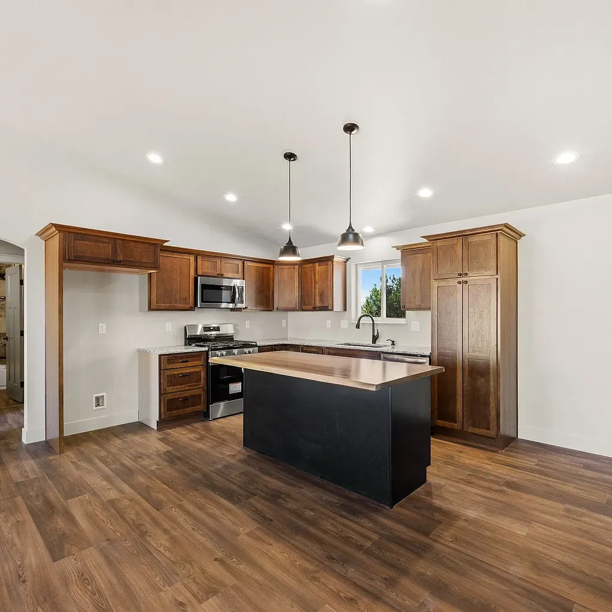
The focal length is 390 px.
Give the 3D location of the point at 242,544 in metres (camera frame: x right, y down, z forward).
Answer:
(-0.37, 1.40, 2.29)

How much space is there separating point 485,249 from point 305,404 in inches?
91.7

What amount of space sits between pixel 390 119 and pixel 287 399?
241 centimetres

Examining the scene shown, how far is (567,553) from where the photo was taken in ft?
7.14

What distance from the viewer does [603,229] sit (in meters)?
3.59

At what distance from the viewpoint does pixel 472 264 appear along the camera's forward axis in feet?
12.9

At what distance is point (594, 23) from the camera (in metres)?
1.93

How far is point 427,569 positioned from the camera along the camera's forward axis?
2.04m

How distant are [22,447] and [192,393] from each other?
5.72ft

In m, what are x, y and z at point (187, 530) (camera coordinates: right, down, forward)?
(-0.74, 1.41, 2.43)

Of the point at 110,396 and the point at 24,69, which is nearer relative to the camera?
the point at 24,69

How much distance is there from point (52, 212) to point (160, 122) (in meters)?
1.81

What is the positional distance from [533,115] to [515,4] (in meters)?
0.95

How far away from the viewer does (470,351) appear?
3.94 m

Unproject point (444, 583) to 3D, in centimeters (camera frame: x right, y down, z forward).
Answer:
(69, 139, 194)

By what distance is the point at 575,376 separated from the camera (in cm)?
375

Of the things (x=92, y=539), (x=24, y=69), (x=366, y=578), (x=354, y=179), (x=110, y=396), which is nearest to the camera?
(x=366, y=578)

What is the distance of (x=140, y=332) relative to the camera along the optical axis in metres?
4.92

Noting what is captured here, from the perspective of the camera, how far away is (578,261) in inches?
147

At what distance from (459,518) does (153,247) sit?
399cm

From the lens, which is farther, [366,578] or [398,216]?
[398,216]

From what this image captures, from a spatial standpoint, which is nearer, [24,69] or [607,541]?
[607,541]

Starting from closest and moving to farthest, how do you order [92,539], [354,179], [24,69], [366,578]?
[366,578] < [92,539] < [24,69] < [354,179]
